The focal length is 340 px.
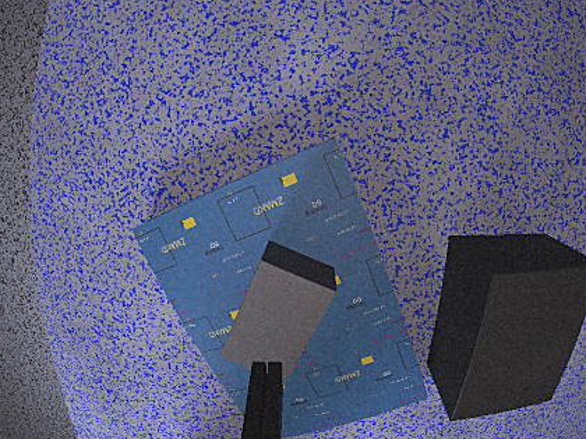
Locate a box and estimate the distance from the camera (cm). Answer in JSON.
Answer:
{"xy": [507, 321], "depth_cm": 16.4}

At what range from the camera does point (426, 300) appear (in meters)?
0.24

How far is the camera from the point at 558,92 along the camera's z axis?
191 millimetres

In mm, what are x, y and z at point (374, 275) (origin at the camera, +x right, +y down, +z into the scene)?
(53, 36, 214)

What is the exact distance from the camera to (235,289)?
22.3 centimetres

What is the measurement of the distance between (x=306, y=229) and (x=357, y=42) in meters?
0.12

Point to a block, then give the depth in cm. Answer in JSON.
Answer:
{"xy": [281, 308], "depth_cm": 18.6}

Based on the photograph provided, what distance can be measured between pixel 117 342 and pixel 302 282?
0.669ft

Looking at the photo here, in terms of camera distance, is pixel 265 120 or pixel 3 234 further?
pixel 3 234

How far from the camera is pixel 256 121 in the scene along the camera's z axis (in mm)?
215

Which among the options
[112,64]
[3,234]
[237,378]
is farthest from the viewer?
[3,234]

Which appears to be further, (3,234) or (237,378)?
(3,234)

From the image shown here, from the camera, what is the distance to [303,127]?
21.4 cm

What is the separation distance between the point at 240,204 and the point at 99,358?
0.23 metres

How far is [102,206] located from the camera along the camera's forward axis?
0.24 metres

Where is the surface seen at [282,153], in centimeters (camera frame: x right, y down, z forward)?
(-0.7, -4.3, 21.9)

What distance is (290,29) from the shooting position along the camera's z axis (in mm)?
197

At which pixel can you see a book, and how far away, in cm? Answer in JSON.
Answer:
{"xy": [316, 226], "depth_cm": 20.8}

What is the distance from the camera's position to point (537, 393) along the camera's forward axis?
0.18 m

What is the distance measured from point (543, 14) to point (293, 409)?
0.37 meters
